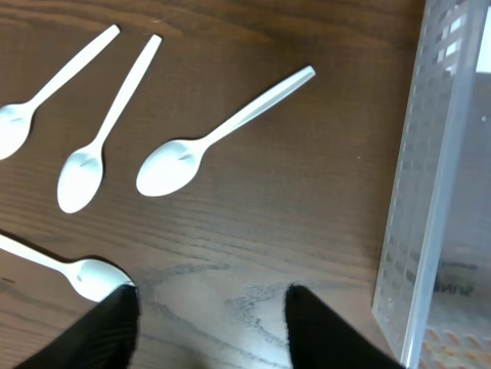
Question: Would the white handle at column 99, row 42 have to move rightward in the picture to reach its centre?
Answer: yes

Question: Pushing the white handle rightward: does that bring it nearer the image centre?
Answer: yes

